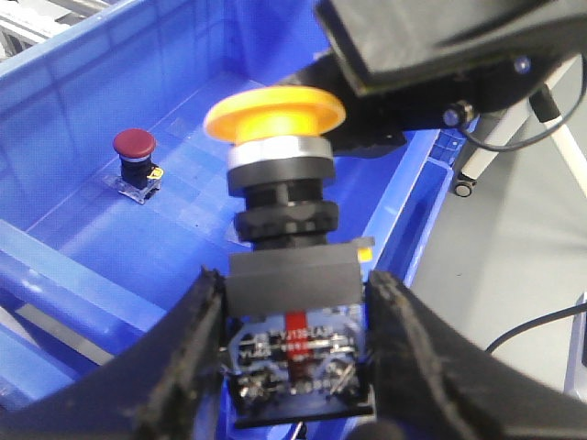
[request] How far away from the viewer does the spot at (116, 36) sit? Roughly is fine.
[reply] 0.43 m.
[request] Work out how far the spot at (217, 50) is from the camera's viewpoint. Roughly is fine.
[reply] 0.62 m.
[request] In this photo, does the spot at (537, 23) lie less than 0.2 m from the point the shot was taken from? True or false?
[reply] True.
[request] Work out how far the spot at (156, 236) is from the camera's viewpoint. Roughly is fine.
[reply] 0.46 m.
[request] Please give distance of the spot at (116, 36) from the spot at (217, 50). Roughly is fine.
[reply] 0.20 m.
